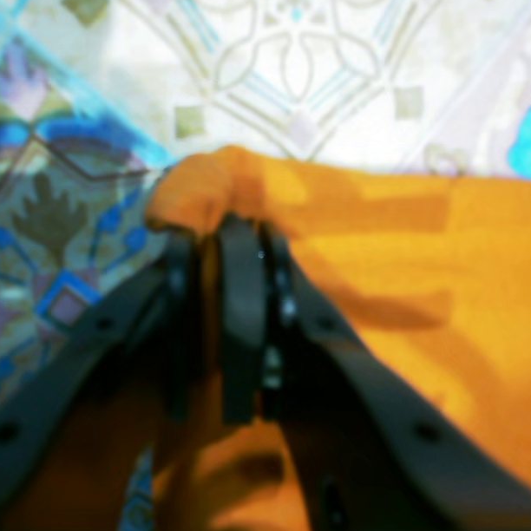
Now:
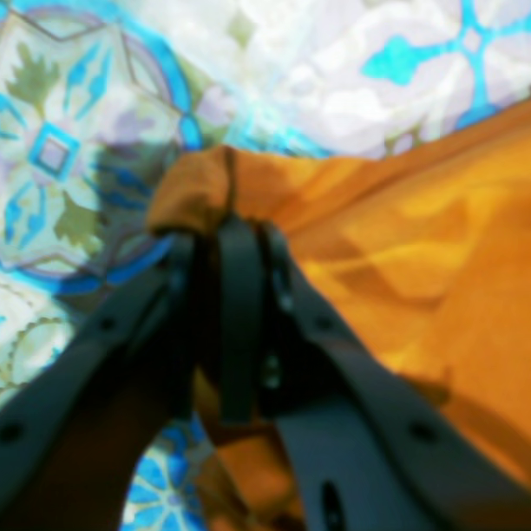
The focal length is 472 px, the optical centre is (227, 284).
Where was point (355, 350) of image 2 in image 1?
on the gripper
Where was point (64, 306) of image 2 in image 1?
hidden
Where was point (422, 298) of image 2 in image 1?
hidden
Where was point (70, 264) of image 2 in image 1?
hidden
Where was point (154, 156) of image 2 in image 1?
hidden
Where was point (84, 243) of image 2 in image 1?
hidden
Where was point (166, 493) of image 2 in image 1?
out of view
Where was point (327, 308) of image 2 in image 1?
on the gripper
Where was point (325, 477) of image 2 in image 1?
on the gripper
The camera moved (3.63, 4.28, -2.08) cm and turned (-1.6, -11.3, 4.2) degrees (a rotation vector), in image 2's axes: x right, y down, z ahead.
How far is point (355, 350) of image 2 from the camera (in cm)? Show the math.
Same point in image 1: it moves with the camera, so can't triangulate
Depth by eye ≈ 8.3 cm
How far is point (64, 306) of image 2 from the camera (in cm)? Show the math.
Same point in image 1: hidden, so can't triangulate
Depth by eye ≈ 15.6 cm
